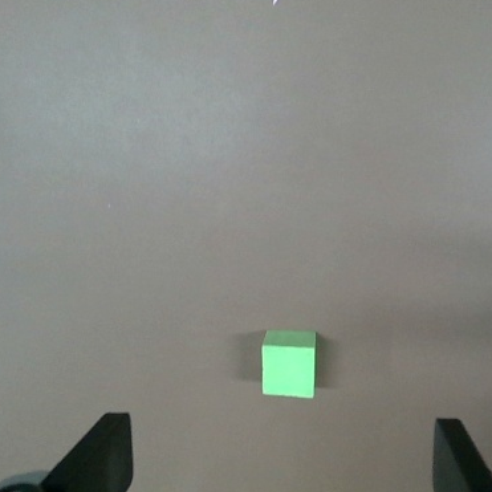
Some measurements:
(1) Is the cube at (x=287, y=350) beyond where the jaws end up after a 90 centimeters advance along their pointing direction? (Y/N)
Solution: N
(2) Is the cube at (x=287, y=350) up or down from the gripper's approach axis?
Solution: down
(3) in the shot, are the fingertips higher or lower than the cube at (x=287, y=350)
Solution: lower
